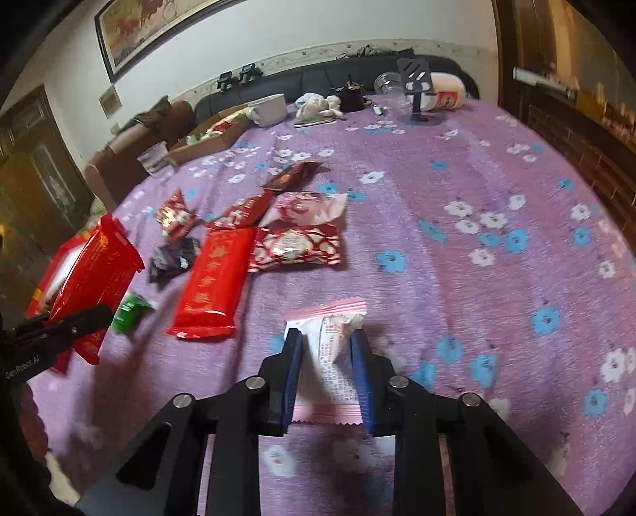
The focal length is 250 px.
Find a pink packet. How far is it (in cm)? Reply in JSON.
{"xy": [292, 208], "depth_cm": 20.1}
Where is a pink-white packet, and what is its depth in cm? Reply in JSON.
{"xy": [325, 398], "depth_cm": 10.3}
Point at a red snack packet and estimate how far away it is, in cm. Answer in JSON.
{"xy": [210, 296], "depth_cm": 16.3}
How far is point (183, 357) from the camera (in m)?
0.147
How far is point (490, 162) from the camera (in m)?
0.223
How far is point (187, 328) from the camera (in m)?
0.158
